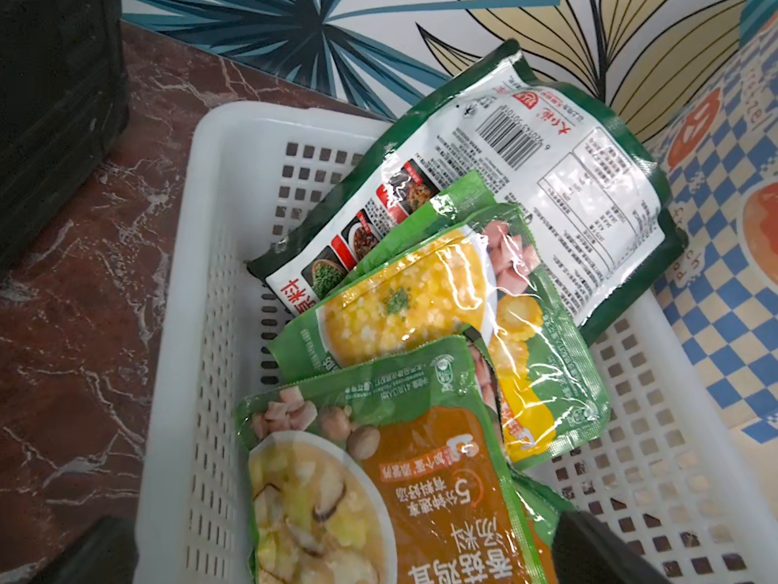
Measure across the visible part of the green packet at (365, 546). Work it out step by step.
Real size ≈ 12.5 cm
Edges: (256, 579), (520, 501)
Size in the image = √((520 − 256)² + (579 − 501)²) = 275 px
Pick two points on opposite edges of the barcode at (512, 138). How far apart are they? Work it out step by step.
Real size ≈ 3.3 cm
Edges: (490, 116), (530, 156)
Size in the image = √((530 − 490)² + (156 − 116)²) = 57 px
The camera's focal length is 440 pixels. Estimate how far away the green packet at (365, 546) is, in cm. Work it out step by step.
Distance from the camera = focal length × real size ÷ size in the image = 440 × 12.5 ÷ 275 = 20.0 cm
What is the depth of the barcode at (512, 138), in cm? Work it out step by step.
Distance from the camera = focal length × real size ÷ size in the image = 440 × 3.3 ÷ 57 = 25.5 cm
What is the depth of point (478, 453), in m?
0.194
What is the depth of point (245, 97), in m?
0.424
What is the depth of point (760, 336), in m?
0.217
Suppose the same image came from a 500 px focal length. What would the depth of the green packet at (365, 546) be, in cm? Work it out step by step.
Distance from the camera = focal length × real size ÷ size in the image = 500 × 12.5 ÷ 275 = 22.7 cm
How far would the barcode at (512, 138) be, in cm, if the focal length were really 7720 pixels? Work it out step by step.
Distance from the camera = focal length × real size ÷ size in the image = 7720 × 3.3 ÷ 57 = 446.9 cm
